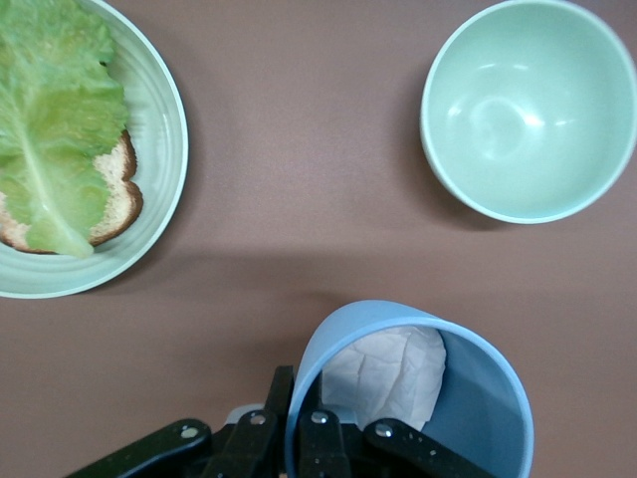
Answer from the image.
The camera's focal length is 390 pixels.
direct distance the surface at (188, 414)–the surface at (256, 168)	18.8 centimeters
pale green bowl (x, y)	(527, 109)
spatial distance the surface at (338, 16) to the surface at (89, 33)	16.3 centimeters
